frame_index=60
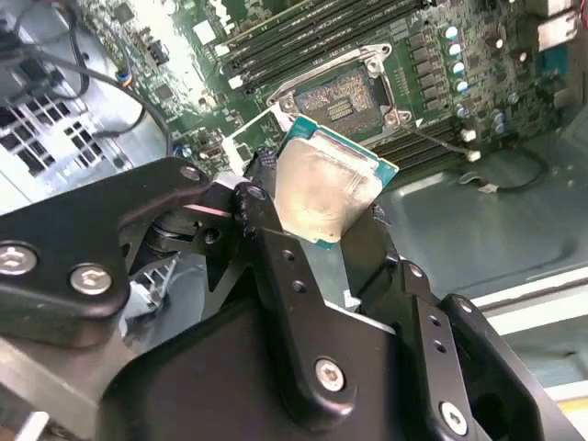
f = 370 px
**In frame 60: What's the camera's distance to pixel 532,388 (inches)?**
about 3.5 inches

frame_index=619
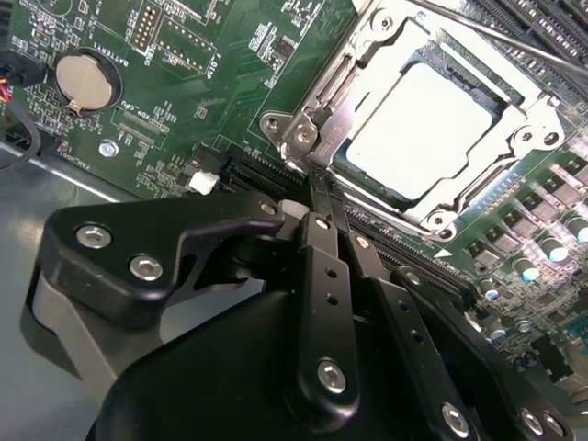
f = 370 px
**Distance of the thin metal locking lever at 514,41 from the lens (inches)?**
about 4.8 inches

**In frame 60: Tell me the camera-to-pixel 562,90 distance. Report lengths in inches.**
about 10.2 inches

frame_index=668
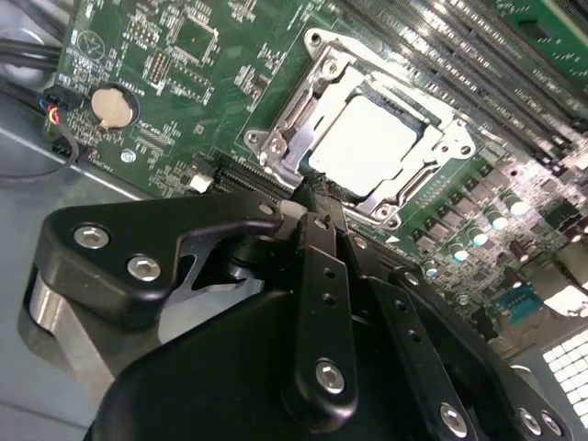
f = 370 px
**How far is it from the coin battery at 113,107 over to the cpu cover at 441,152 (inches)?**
about 6.4 inches

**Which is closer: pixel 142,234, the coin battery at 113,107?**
pixel 142,234

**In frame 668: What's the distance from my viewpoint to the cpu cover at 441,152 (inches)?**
about 7.1 inches

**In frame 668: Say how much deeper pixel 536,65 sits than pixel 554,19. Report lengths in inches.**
about 1.3 inches

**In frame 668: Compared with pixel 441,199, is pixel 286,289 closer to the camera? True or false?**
true

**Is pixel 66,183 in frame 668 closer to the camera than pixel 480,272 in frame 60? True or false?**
true

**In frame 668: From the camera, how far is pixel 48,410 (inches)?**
about 4.4 inches

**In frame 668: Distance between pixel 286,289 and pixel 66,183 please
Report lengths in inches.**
about 6.0 inches

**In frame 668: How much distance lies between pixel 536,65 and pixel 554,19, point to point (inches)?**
about 1.5 inches

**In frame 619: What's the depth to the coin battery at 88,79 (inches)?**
about 5.1 inches

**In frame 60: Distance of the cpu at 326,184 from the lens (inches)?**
about 5.6 inches

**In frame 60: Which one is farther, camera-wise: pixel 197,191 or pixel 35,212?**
pixel 197,191

